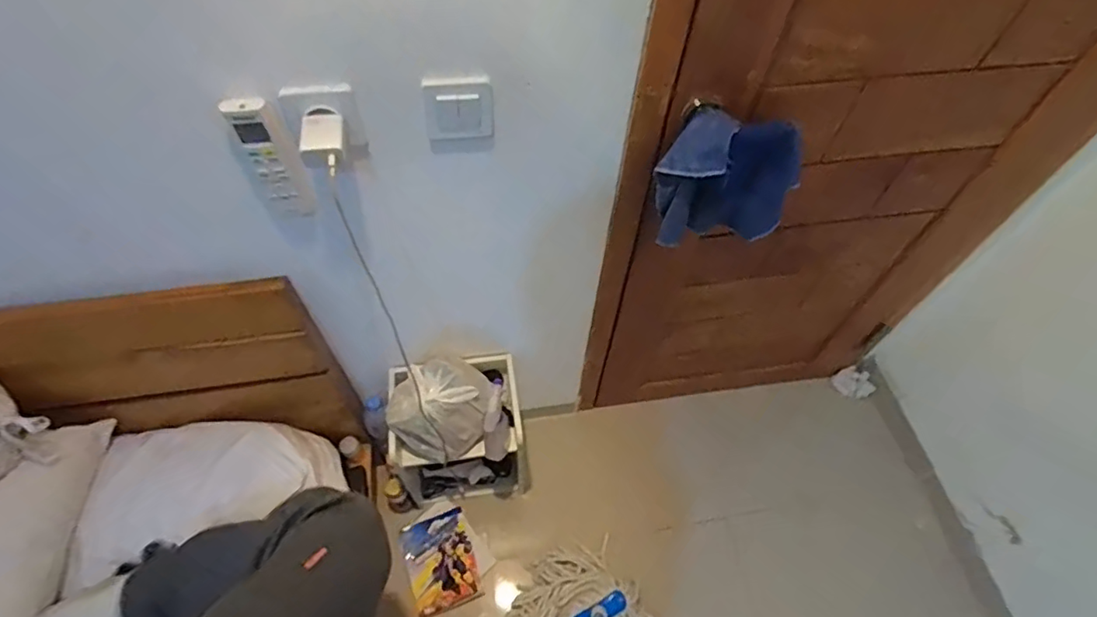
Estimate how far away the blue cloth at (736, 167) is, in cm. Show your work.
Edges: (653, 176), (799, 176)
Real size ≈ 20.4 cm
Size in pixels = 799 - 653 = 146 px
Focal length ≈ 560 px
Distance from the camera = focal length · real size / size in pixels = 560 · 20.4 / 146 = 78.2 cm
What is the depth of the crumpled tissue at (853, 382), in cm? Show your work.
Edges: (831, 385), (874, 385)
Real size ≈ 12.5 cm
Size in pixels = 874 - 831 = 43 px
Distance from the camera = focal length · real size / size in pixels = 560 · 12.5 / 43 = 162.8 cm
